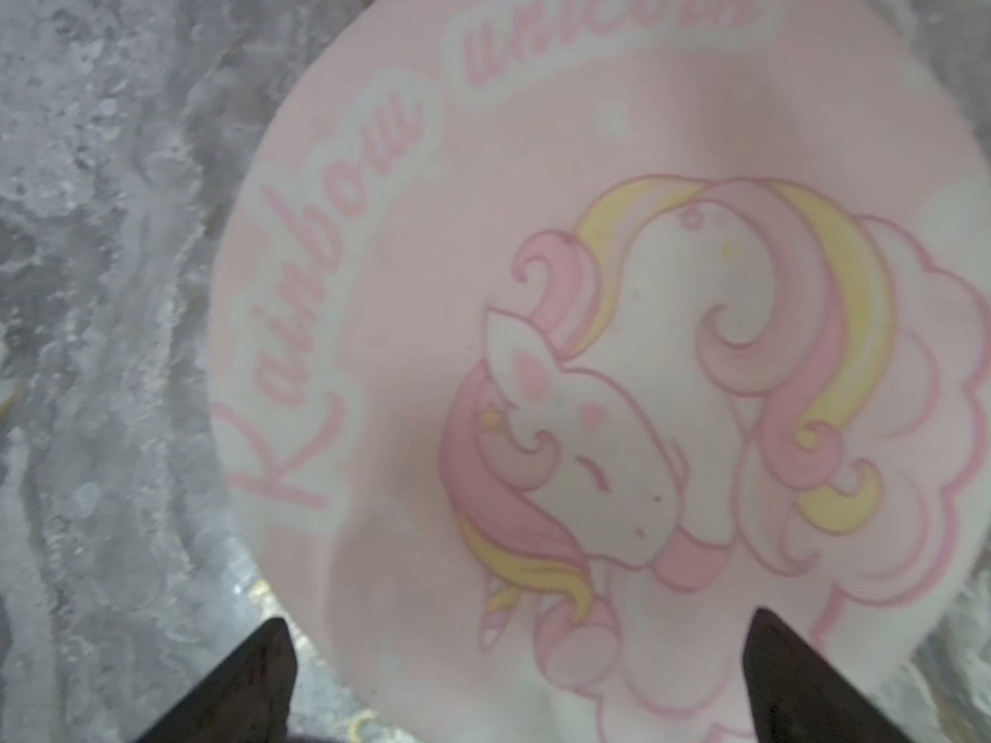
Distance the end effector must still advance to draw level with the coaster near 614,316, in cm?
About 3.9 cm along the axis.
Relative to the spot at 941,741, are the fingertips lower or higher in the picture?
In the picture, the fingertips appear higher than the spot at 941,741.
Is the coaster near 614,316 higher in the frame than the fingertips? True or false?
True.
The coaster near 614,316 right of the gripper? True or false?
true
